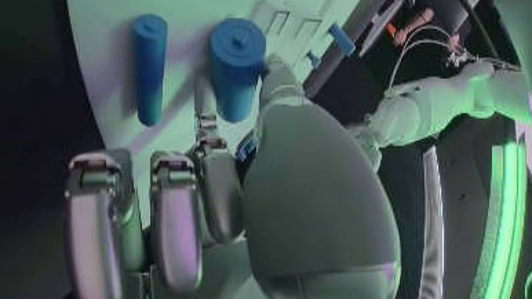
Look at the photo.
**Question:** If the thick blue cylinder @ 236,44 is dragged toward the thinner blue cylinder @ 149,31, which side of the thick blue cylinder @ 236,44 leads, left or right?
**Answer:** left

**Question:** If the thinner blue cylinder @ 149,31 were mistakenly moved to exactly where the thick blue cylinder @ 236,44 is, would it shift to the right or left?
**Answer:** right

